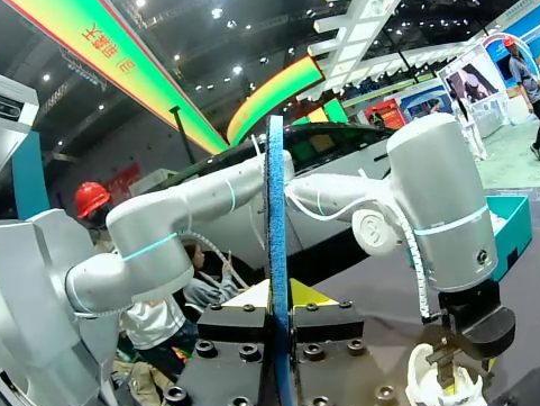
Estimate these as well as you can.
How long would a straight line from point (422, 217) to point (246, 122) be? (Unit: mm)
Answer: 6875
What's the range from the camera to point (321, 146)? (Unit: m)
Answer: 2.807
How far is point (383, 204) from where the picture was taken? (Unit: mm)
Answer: 266
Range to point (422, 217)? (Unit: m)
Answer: 0.203
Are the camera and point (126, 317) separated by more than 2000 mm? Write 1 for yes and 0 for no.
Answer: 0
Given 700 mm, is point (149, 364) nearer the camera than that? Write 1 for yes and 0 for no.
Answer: 0
